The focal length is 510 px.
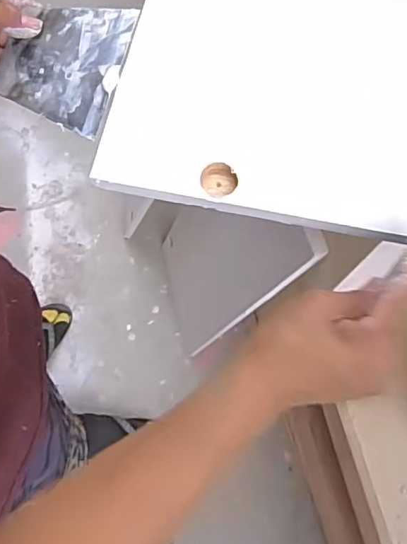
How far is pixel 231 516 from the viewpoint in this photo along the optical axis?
137.4cm

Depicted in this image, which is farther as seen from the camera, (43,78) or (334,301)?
(334,301)

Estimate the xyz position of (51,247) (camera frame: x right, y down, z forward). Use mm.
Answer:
(-440, -85, 1480)

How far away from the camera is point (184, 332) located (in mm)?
1426

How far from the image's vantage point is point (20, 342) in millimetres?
581

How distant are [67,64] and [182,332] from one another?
3.621 ft

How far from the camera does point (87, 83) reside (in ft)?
1.188

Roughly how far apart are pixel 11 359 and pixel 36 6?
353 millimetres

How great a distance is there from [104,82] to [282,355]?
23.4 centimetres

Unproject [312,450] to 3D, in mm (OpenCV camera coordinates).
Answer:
(229, 353, 1306)

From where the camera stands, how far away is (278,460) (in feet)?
4.474

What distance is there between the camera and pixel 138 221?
4.824 feet

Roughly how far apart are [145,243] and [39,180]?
1.304 feet

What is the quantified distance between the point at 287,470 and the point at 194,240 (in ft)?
1.826

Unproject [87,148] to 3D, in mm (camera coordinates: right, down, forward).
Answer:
(-367, -394, 1547)

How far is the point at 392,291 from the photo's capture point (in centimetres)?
40.1

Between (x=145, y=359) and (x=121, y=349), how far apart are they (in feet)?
0.216

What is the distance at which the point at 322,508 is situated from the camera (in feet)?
4.247

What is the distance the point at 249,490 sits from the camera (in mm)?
1376
